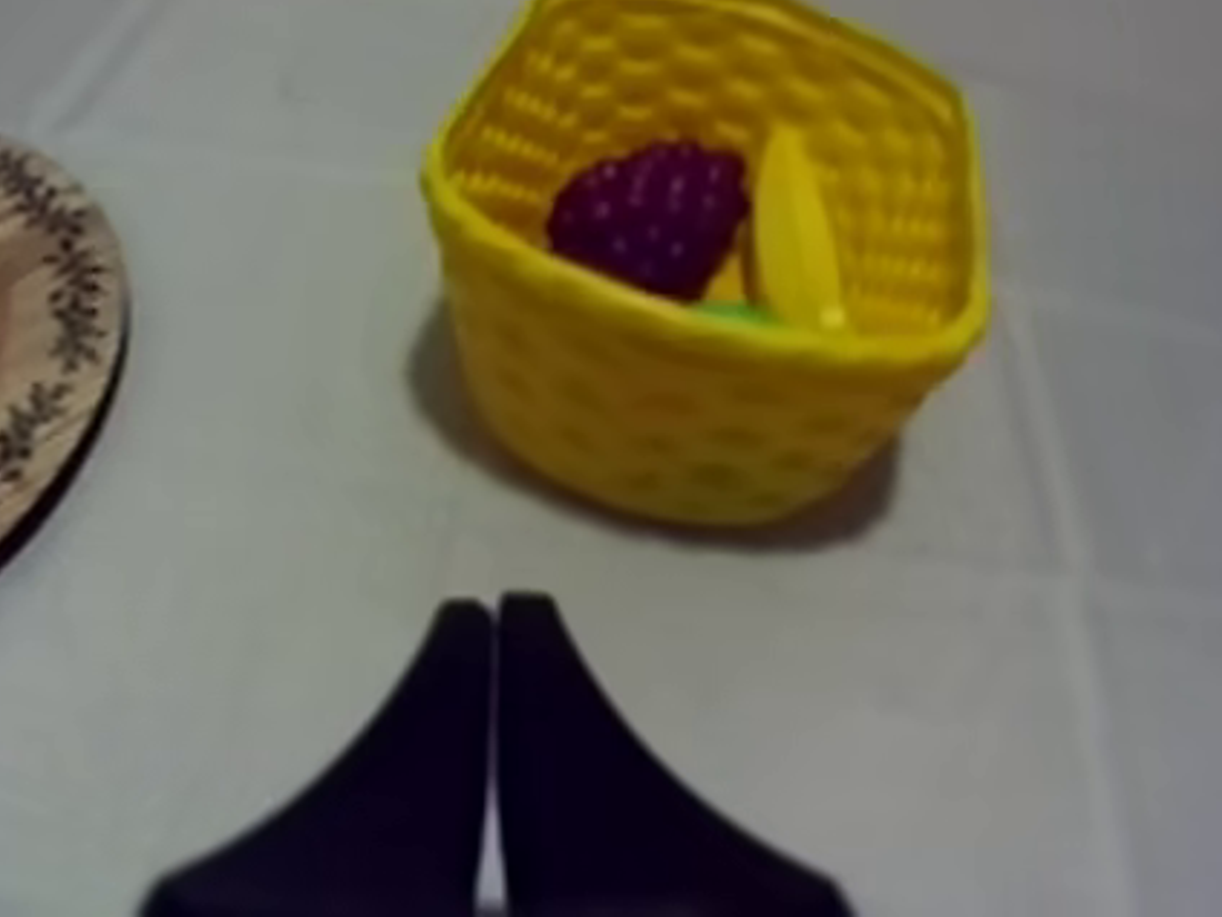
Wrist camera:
Taking depth into account, the banana at (802, 223) and the yellow basket at (690, 396) are 0.160 meters apart.
Width-wise, the yellow basket comes in at 0.175 meters.
The distance from the camera to the yellow basket is 0.311 meters.
